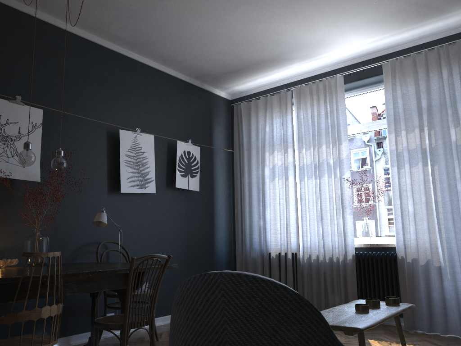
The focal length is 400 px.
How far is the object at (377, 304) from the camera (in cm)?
201.6
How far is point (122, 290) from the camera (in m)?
3.649
